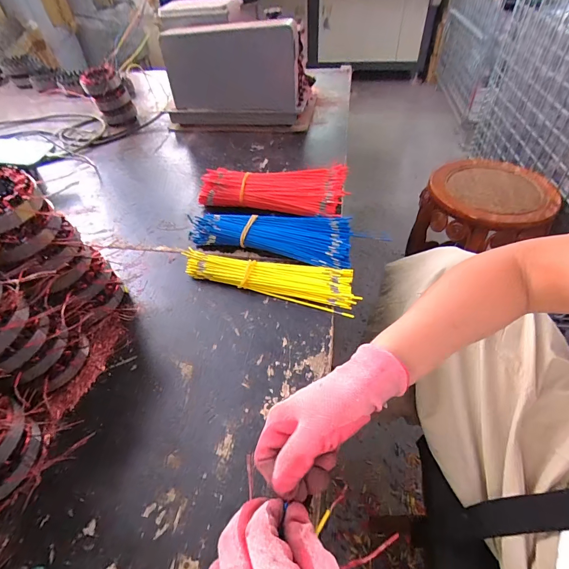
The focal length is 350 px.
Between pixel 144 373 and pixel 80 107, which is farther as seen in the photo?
pixel 80 107

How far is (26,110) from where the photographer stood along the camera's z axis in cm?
99.1

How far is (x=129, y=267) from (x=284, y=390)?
306 millimetres

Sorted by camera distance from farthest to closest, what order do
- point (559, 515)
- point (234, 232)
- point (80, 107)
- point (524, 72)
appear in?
1. point (524, 72)
2. point (80, 107)
3. point (234, 232)
4. point (559, 515)

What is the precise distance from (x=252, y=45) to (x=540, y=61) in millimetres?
858

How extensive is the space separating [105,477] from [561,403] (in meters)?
0.498

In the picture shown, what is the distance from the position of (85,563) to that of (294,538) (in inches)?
7.36

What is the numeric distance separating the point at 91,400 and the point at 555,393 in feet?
1.752

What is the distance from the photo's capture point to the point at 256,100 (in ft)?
2.731

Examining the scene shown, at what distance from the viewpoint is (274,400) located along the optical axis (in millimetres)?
366

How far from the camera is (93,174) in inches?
28.21

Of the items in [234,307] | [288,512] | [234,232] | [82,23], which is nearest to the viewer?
[288,512]

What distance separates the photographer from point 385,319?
581 millimetres

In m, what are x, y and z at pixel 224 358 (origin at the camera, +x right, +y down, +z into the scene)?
(-0.071, 0.088, 0.409)

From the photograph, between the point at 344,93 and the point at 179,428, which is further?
the point at 344,93

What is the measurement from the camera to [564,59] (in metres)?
0.900

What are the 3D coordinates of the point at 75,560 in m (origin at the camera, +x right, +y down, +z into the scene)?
(-0.173, 0.230, 0.287)

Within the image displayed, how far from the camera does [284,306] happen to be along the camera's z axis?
0.455 meters

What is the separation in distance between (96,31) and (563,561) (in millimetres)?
2593

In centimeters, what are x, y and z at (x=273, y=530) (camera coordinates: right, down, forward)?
(-0.7, 16.1, 22.6)

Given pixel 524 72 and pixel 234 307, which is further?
pixel 524 72

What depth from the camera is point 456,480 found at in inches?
16.68

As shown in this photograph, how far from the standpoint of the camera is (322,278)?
46.6 cm
